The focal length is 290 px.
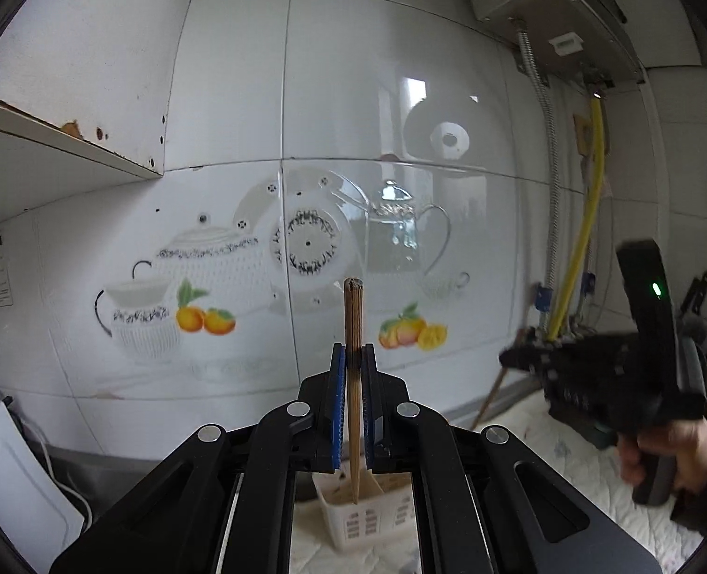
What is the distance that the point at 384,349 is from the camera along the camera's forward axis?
0.35 m

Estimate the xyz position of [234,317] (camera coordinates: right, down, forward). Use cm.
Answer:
(-12.3, 3.2, 28.2)

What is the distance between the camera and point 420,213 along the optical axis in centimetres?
32.3

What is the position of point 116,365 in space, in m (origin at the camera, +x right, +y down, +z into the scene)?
(-0.277, 0.094, 0.245)

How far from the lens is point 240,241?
10.53 inches

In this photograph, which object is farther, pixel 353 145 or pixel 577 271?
pixel 577 271

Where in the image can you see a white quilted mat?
(539, 450)

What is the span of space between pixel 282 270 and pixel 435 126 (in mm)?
250

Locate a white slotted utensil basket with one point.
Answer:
[366, 515]

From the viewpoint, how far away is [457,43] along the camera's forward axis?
284 mm

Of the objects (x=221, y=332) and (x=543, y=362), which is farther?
(x=221, y=332)

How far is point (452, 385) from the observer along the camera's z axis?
404 millimetres

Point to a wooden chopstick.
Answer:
(353, 333)

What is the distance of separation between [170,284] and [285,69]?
255mm

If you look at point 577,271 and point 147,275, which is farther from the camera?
point 577,271

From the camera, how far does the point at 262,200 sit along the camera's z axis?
26.5 cm

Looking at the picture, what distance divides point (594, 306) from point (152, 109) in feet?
2.77

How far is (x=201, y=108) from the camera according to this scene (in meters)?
0.22

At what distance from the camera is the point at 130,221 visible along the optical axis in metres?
0.22

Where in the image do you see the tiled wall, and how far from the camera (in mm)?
(239,94), 230 mm

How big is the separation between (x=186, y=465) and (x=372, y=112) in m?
0.33
